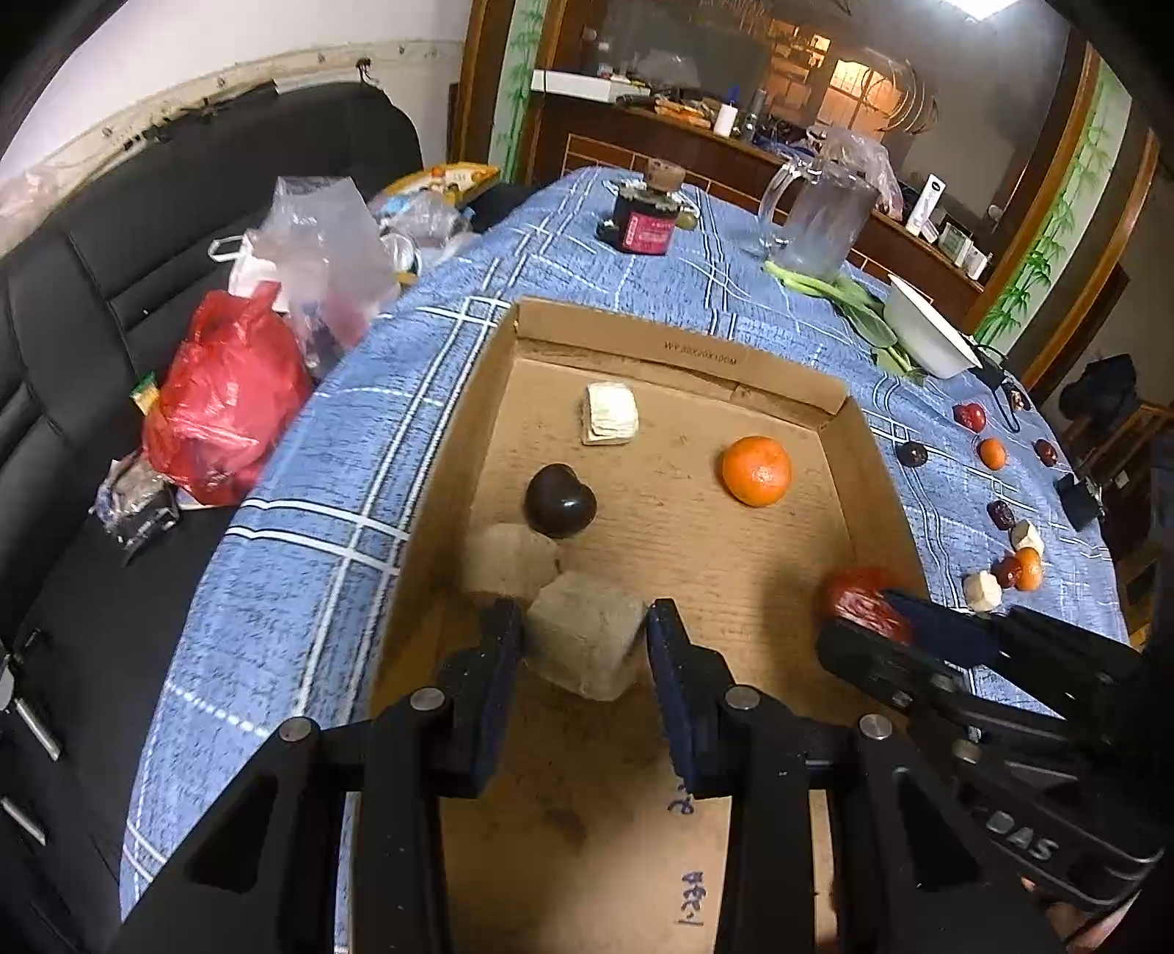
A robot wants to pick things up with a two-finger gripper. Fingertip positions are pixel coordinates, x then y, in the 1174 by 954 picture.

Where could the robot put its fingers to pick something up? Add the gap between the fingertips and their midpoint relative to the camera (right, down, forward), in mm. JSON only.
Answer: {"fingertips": [[705, 445], [791, 518]], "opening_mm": 55, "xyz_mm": [78, -6, 206]}

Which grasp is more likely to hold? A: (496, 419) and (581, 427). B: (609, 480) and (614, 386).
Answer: B

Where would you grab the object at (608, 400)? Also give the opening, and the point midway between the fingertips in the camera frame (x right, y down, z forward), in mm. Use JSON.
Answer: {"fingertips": [[557, 430], [644, 424]], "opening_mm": 44, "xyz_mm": [8, -31, 205]}

